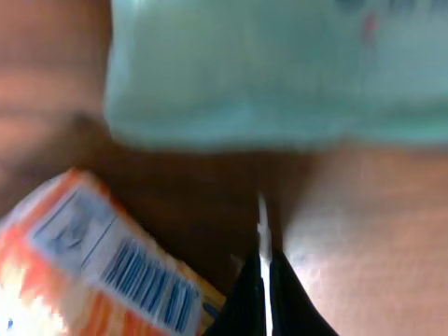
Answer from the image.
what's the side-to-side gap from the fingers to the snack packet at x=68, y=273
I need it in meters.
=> 0.041 meters left.
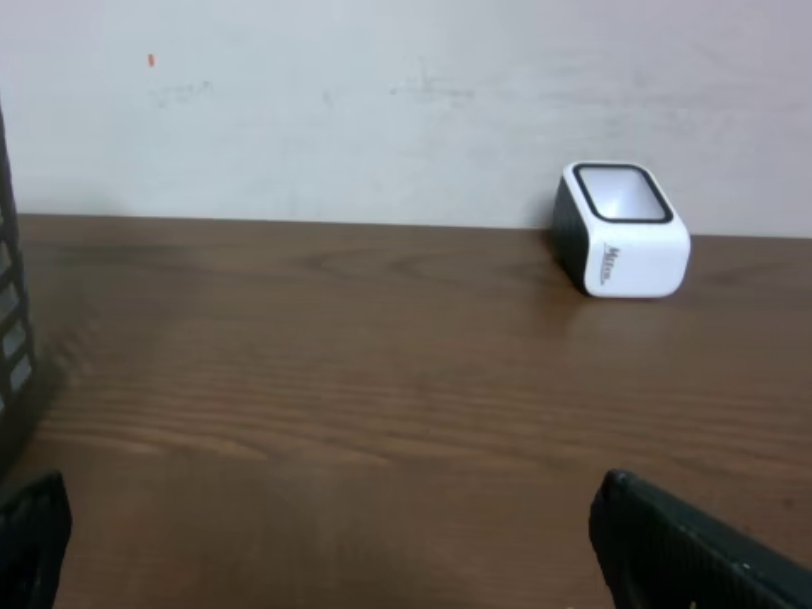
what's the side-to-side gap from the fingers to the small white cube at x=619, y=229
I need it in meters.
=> 0.243 meters right.
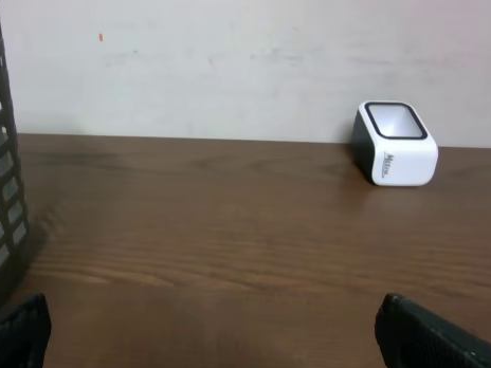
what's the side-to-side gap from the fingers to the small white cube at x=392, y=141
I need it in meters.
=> 0.241 meters right.
